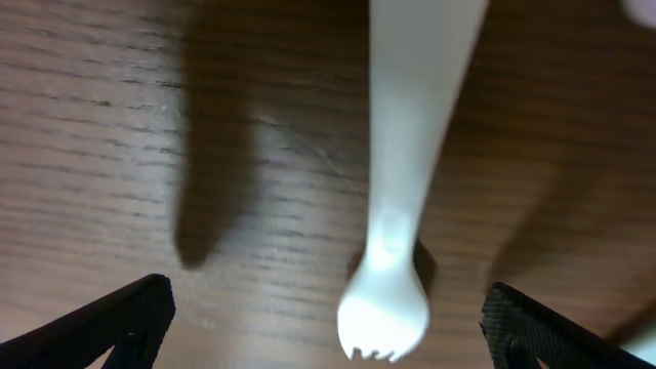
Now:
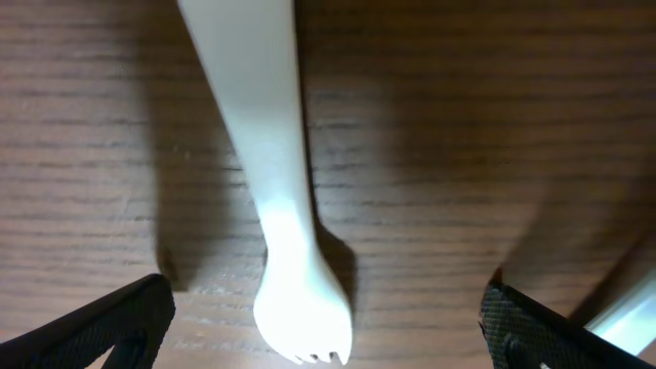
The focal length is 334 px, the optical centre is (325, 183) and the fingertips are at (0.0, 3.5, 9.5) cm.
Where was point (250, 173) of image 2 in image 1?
[376, 179]
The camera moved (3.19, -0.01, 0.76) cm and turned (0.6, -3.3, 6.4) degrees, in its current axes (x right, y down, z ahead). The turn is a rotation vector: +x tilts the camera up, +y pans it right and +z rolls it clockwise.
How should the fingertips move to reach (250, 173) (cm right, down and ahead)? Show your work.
Match in image 1: (376, 179)
Lens distortion: small
Corrected for the turn = (376, 179) rotated by (-0.6, 3.3, -6.4) degrees = (395, 176)
Shift in x = 395 - 250 = 145 px
Pixels from centre = 395 - 325 = 70 px
Depth = (focal length · move right - pixels from centre · move ahead) / shift = (334 · 3.19 - 70 · 0.76) / 145 = (1065.46 - 53.2) / 145 = 1012.26 / 145 = 7.0 cm
Right of the camera = (x - centre x) · depth / focal length = (250 - 325) · 7.0 / 334 = -1.6 cm
Down from the camera = (y - centre y) · depth / focal length = (173 - 183) · 7.0 / 334 = -0.2 cm
Offset = (right, down, depth) - fingertips = (-1.6, -0.2, 7.0) - (0.0, 3.5, 9.5) = (-1.6, -3.7, -2.5) cm
Would the fingertips close on that exact spot? no
